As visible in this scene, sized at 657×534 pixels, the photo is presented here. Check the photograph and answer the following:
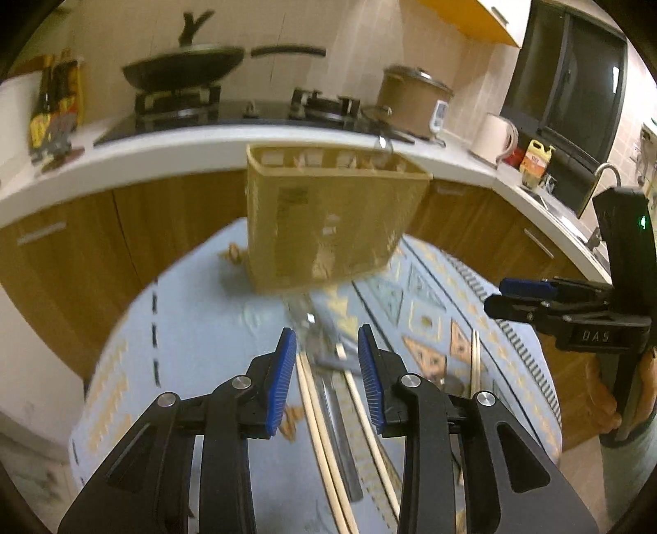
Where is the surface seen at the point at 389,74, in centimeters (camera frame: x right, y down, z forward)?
(21.1, -67.7, 65.3)

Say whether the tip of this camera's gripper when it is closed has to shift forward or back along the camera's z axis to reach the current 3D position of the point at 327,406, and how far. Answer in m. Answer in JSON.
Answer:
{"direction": "forward", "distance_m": 0.068}

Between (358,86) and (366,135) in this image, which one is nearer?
(366,135)

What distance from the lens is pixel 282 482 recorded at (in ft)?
0.470

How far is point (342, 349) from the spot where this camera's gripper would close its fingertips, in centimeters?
12.0

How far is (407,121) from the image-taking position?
0.719m

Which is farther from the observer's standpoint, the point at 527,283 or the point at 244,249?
the point at 244,249

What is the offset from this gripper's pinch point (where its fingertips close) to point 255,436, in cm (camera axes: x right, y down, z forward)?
(-2.2, 1.6, -6.7)

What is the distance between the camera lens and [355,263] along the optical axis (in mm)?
293

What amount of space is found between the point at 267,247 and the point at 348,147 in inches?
5.58

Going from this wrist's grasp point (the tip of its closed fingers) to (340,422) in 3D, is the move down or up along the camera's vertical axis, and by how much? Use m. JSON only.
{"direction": "down", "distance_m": 0.094}

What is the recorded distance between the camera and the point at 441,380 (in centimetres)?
23.4

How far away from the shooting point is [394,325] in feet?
0.905

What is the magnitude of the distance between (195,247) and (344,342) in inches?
13.15

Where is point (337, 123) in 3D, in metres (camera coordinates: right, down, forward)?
(0.021, -0.340, 0.508)

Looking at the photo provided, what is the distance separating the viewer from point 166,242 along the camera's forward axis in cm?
38.4

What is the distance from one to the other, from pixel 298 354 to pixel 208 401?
0.536ft

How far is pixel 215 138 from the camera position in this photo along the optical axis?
0.988 feet

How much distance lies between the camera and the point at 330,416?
192 millimetres

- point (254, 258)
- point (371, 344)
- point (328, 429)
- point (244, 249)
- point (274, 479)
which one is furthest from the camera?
point (244, 249)

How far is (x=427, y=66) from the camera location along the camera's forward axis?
0.867 m

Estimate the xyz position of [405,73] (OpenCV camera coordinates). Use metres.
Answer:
(0.256, -0.655, 0.615)

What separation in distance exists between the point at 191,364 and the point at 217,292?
0.290 ft

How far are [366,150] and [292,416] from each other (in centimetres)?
28.2

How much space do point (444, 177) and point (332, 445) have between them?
2.117ft

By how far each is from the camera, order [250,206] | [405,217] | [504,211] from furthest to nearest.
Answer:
[504,211] > [405,217] > [250,206]
